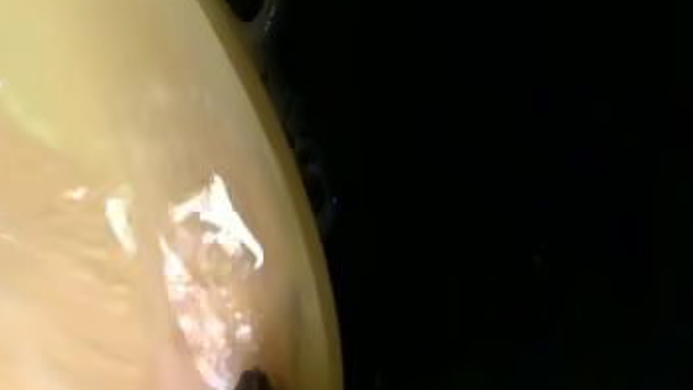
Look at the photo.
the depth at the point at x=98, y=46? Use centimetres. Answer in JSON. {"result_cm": 8.6}
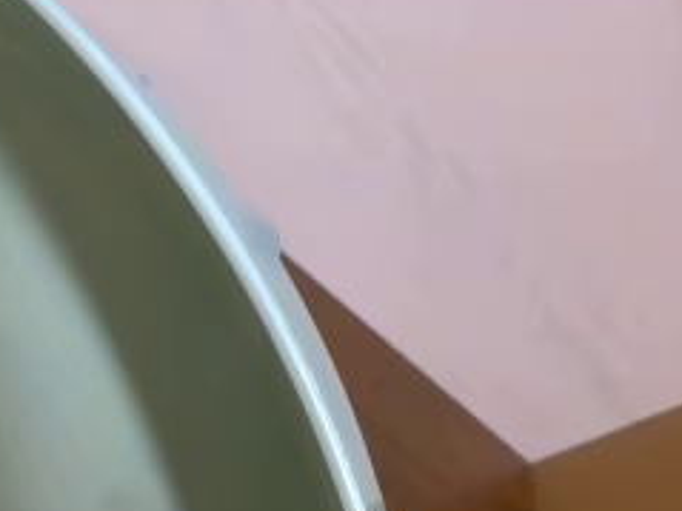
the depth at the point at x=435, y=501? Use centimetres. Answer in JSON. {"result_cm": 77.0}
